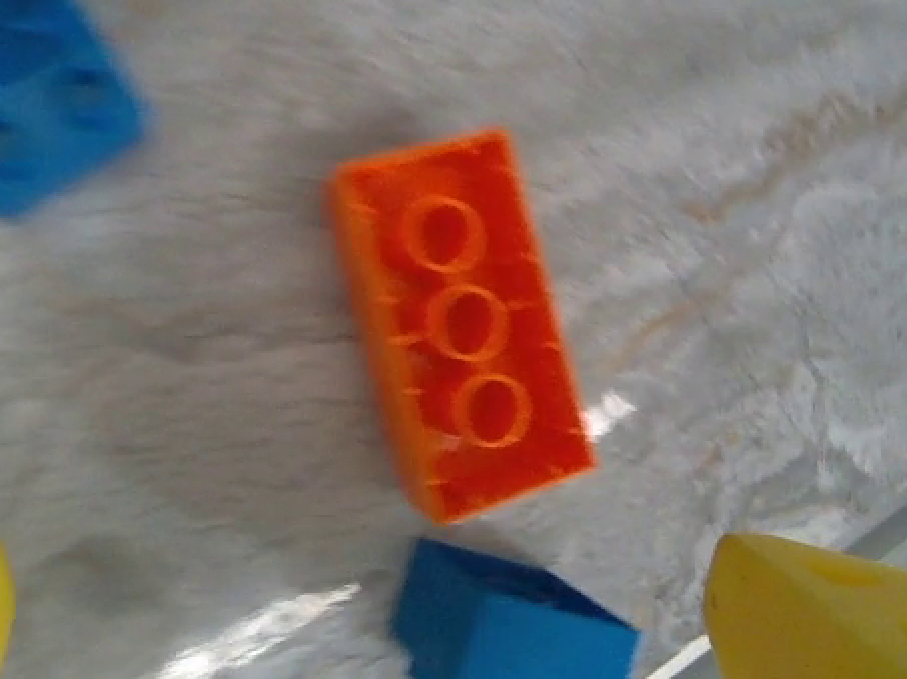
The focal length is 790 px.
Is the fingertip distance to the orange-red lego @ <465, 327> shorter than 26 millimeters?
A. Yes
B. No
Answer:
B
